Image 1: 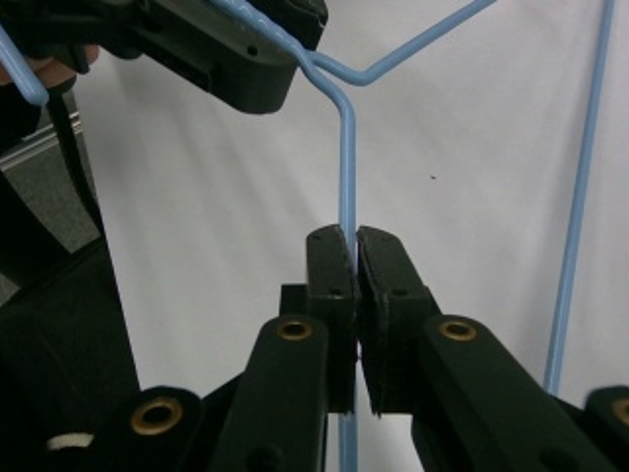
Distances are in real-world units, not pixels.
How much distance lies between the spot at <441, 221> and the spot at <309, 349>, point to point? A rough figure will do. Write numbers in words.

Thirteen centimetres

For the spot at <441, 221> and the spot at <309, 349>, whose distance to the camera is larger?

The spot at <441, 221>

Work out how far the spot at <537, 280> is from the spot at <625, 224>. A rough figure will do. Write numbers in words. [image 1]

Four centimetres

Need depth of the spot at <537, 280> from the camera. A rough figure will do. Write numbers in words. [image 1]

Sixteen centimetres

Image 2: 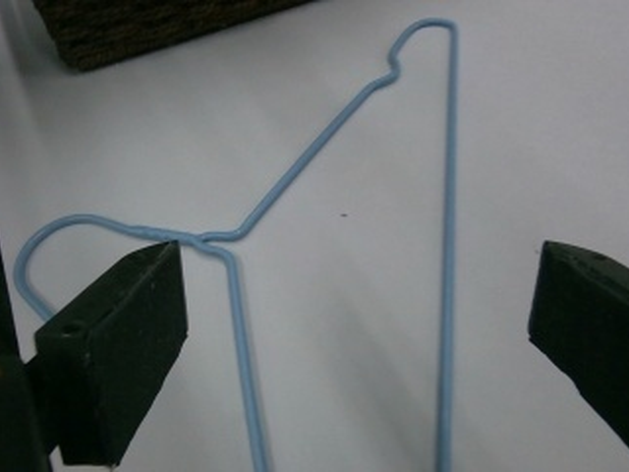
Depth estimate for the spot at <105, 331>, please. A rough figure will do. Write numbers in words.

Seven centimetres

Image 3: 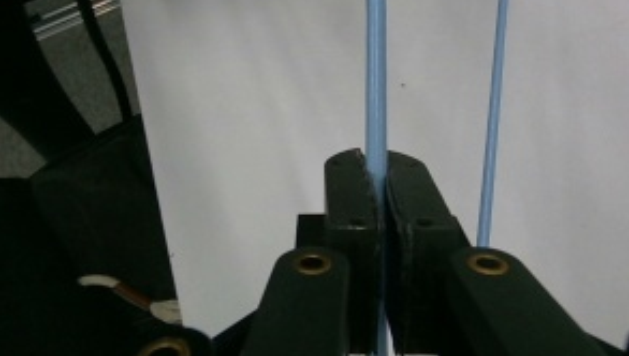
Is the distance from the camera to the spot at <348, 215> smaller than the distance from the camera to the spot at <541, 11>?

Yes

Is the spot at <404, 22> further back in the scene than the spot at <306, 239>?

Yes

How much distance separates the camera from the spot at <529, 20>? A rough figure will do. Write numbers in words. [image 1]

Twenty-three centimetres

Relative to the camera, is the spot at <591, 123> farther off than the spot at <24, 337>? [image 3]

No

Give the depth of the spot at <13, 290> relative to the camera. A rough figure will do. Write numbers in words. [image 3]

Thirty-one centimetres

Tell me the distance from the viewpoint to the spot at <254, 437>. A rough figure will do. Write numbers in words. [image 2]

Sixteen centimetres

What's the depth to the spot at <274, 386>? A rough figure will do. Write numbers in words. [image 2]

Seventeen centimetres

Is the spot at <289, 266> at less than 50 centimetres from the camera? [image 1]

Yes

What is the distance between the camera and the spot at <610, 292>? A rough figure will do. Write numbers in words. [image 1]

Sixteen centimetres

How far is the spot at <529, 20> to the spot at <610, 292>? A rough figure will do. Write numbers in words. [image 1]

Fifteen centimetres

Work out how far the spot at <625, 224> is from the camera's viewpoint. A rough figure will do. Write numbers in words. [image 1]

Seventeen centimetres

